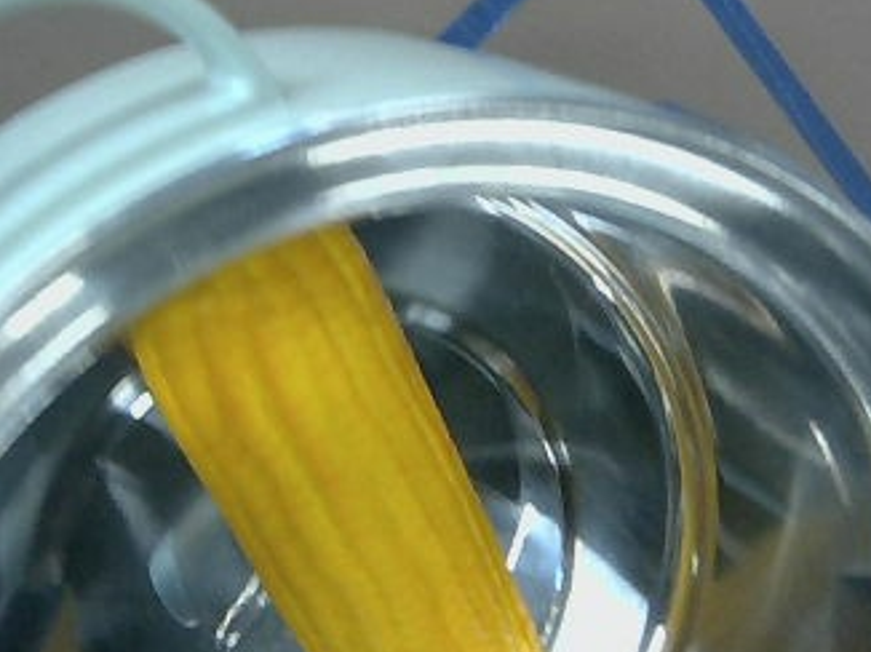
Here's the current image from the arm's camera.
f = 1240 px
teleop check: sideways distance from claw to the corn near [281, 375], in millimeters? left by 24 millimeters
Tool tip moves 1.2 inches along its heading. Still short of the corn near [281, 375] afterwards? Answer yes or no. yes
